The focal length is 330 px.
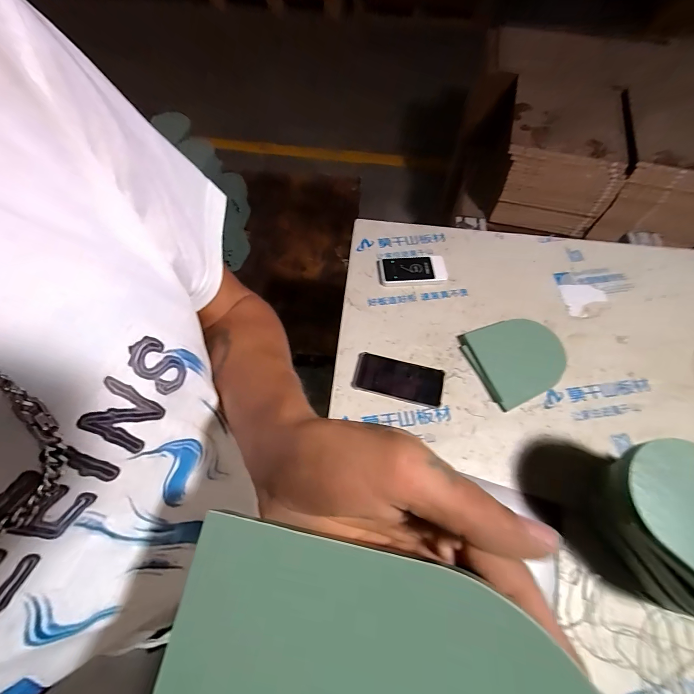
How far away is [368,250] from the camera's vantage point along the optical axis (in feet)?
2.57

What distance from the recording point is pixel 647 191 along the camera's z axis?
3.367 feet

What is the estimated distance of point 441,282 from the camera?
2.413 feet

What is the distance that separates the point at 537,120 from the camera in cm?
104.9

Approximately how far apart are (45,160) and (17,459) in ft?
0.44

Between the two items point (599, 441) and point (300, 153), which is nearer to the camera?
point (599, 441)

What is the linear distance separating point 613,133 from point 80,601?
144.5 centimetres

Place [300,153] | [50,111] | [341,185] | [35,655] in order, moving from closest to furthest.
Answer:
[50,111] → [35,655] → [341,185] → [300,153]

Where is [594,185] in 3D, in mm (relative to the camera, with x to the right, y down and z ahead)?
(780, -506, 1038)

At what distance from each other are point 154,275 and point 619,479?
57.2 cm

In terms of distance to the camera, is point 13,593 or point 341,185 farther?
point 341,185

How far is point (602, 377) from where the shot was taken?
0.64 meters

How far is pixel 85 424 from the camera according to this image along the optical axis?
0.16 m

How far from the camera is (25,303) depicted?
0.14 m

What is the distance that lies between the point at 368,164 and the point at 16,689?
222.2 cm

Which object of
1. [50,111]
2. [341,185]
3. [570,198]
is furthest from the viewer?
[341,185]

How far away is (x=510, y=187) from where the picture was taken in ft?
3.72

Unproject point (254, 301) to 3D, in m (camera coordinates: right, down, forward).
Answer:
(-0.092, -0.045, 0.330)

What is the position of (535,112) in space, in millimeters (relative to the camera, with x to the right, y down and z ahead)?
(612, -763, 1072)

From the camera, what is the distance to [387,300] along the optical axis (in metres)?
0.72

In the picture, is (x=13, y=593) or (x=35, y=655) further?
(x=35, y=655)

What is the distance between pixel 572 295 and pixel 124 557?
853 mm

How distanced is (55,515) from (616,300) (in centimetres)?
93.3
